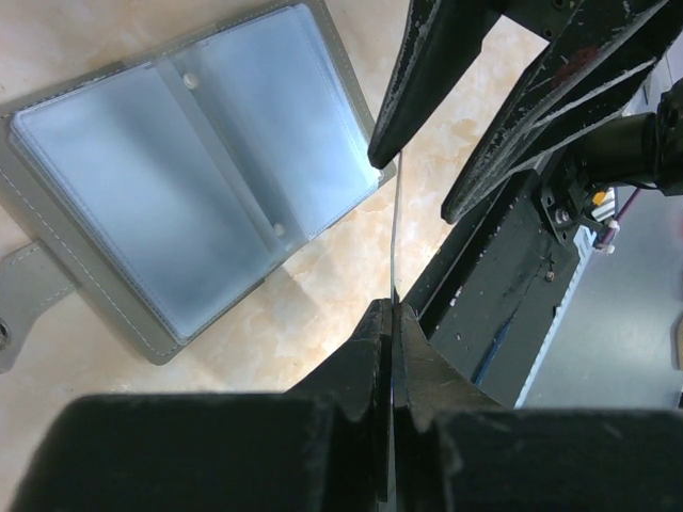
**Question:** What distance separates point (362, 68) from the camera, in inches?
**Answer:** Approximately 10.2 in.

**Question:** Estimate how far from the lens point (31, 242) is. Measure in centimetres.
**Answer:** Depth: 17.0 cm.

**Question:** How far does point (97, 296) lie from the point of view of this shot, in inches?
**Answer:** 7.1 in or so.

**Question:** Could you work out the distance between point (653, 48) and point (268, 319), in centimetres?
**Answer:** Approximately 18.6 cm.

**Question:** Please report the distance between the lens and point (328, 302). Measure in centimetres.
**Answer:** Somewhere near 24.9 cm.

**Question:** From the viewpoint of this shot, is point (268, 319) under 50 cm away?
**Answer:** Yes.

